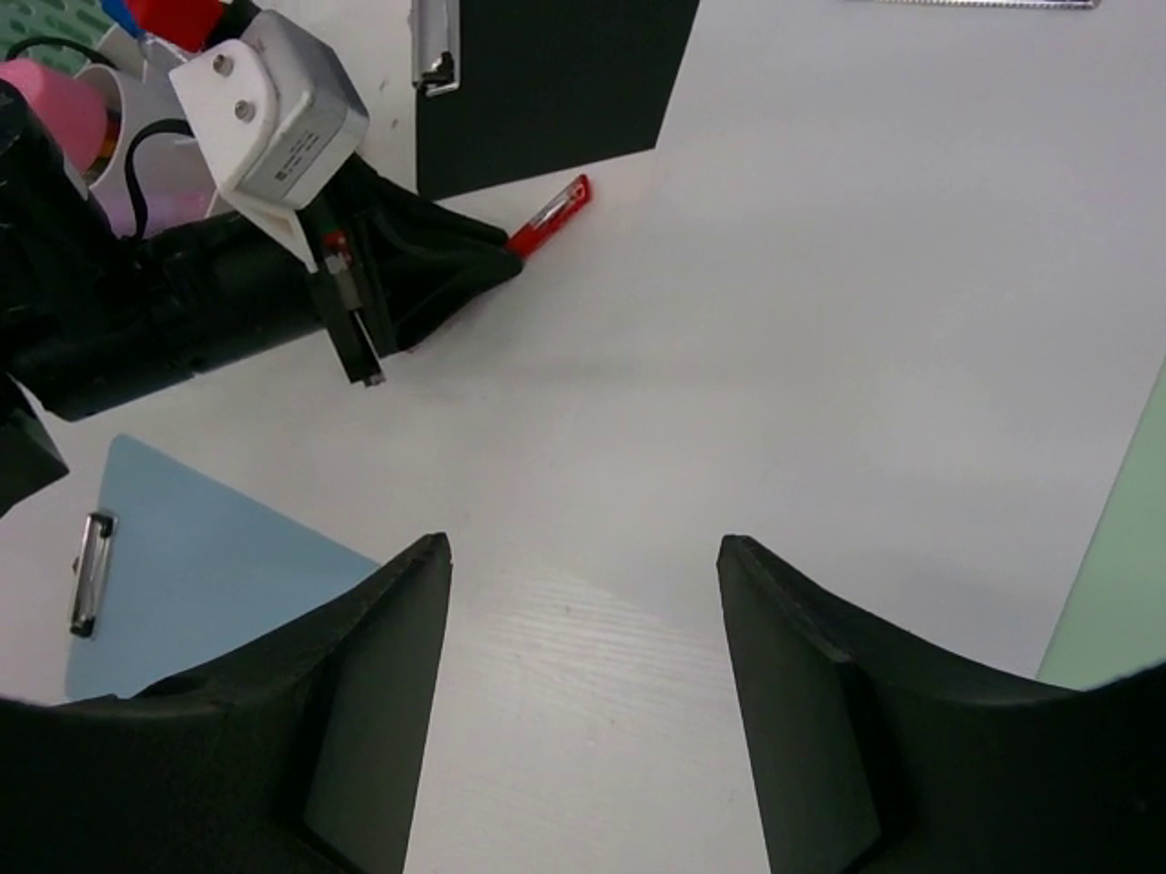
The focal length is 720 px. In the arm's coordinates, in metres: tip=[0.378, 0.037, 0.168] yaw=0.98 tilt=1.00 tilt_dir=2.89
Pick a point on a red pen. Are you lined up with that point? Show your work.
Red pen: pixel (572, 199)
Going straight down, the gripper lands at: (780, 520)
Gap right in the image ≈ -0.092 m
Gap up in the image ≈ 0.157 m
Image right, in the arm's axes = (cos(yaw), sin(yaw)) = (cos(0.98), sin(0.98)) = (0.557, 0.830)
Image up, in the arm's axes = (-sin(yaw), cos(yaw)) = (-0.830, 0.557)
Move = gap right × image right + gap up × image up = -0.092 × (0.557, 0.830) + 0.157 × (-0.830, 0.557) = (-0.182, 0.011) m
New position = tip + move = (0.378, 0.037) + (-0.182, 0.011) = (0.196, 0.048) m
Length of the move = √((-0.182)² + 0.011²) = 0.182 m
Lined up (within 0.02 m)? 0.182 ≥ 0.02, so no
